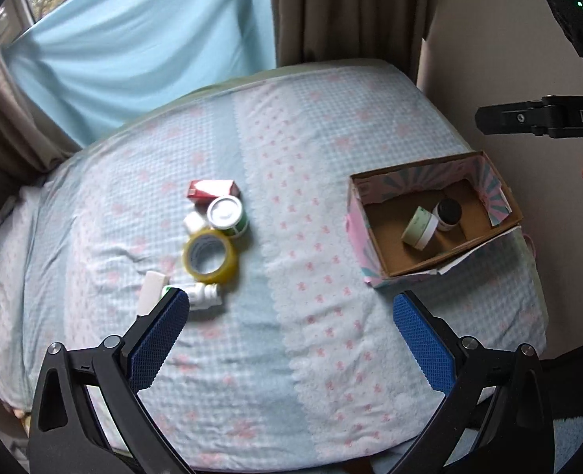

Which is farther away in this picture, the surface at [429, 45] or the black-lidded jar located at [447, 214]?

The surface at [429, 45], I'd say.

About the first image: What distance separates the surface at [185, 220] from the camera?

About 0.474 m.

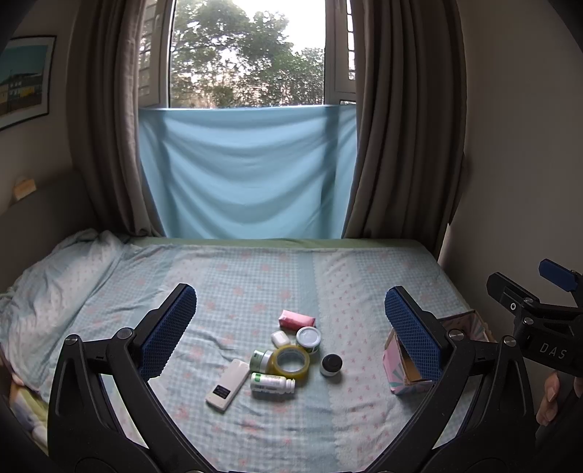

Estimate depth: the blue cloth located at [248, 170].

It's 1.119 m away.

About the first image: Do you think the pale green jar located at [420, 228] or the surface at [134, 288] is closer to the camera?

The pale green jar located at [420, 228] is closest.

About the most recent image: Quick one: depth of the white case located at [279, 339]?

Approximately 0.603 m.

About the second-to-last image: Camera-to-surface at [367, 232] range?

I'd estimate 0.337 m.

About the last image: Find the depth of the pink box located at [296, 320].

The camera is 0.637 m from the pink box located at [296, 320].

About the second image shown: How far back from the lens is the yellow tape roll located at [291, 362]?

Looks like 0.552 m.

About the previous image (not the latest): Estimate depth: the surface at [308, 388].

0.338 m, roughly.

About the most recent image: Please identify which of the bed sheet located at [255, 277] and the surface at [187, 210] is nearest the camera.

The bed sheet located at [255, 277], I think.

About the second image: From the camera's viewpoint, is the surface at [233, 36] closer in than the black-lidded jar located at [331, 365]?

No

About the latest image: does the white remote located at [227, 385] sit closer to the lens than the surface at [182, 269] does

Yes

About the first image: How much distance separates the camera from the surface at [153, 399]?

Estimated at 0.337 m.

